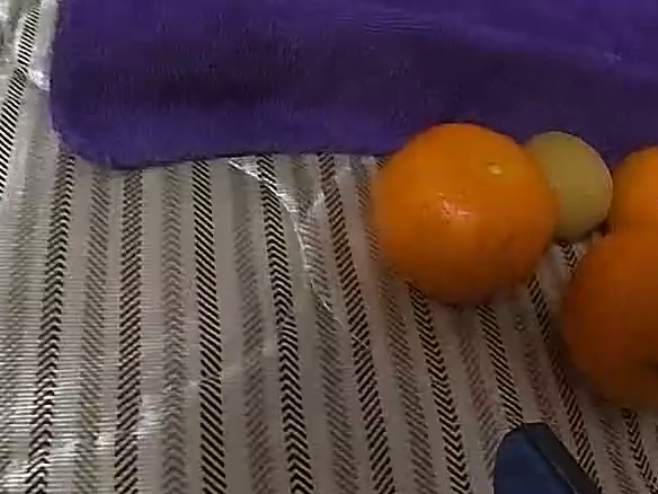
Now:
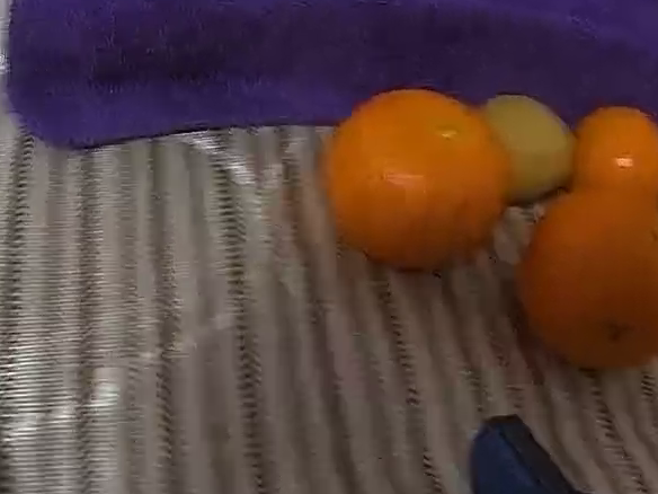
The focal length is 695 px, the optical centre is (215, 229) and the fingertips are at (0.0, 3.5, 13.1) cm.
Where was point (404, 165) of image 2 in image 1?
[453, 199]
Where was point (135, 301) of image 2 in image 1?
[179, 327]
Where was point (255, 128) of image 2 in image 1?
[298, 155]
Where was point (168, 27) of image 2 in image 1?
[215, 49]
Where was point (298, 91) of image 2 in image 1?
[340, 120]
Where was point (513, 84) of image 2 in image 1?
[553, 119]
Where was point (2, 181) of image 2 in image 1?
[44, 198]
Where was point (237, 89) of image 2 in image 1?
[281, 115]
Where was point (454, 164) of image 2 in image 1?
[501, 199]
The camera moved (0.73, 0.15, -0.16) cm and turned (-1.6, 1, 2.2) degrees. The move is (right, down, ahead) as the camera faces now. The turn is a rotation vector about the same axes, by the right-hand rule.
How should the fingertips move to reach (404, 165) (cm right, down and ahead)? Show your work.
Same point in image 1: (453, 199)
Lens distortion: too large to triangulate
Estimated depth ≈ 13.6 cm
Right of the camera = (x - centre x) × depth / focal length = (404 - 215) × 13.6 / 695 = 3.7 cm
Down from the camera = (y - centre y) × depth / focal length = (165 - 229) × 13.6 / 695 = -1.3 cm
Offset = (right, down, depth) - fingertips = (3.7, -1.3, 13.6) - (0.0, 3.5, 13.1) = (3.7, -4.8, 0.5) cm
Would closing now pinch that exact spot? no
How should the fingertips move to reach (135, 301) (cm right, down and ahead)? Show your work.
Same point in image 1: (179, 327)
Lens distortion: small
With the camera's turn undone = (179, 327) rotated by (1.6, -1, -2.2) degrees = (170, 309)
Shift in x = 170 - 135 = 35 px
Pixels from centre = 170 - 215 = -45 px
Depth = (focal length × move right - pixels from centre × move ahead) / shift = (695 × 0.73 - (-45) × (-0.16)) / 35 = (507.35 - 7.2) / 35 = 500.15 / 35 = 14.3 cm
Right of the camera = (x - centre x) × depth / focal length = (135 - 215) × 14.3 / 695 = -1.6 cm
Down from the camera = (y - centre y) × depth / focal length = (301 - 229) × 14.3 / 695 = 1.5 cm
Offset = (right, down, depth) - fingertips = (-1.6, 1.5, 14.3) - (0.0, 3.5, 13.1) = (-1.6, -2.0, 1.2) cm
Would closing now pinch that exact spot? no
